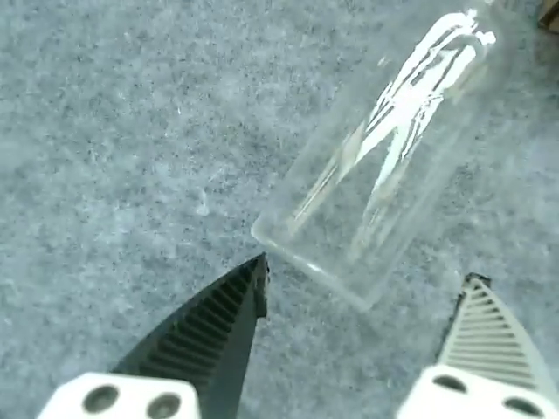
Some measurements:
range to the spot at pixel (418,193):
0.137 m
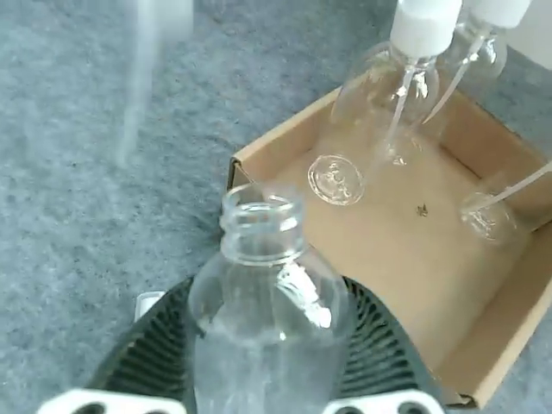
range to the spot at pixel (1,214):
0.194 m
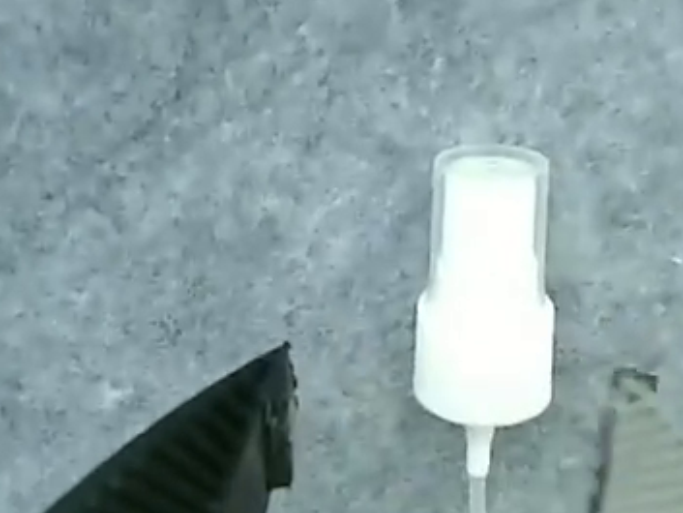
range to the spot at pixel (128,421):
0.166 m
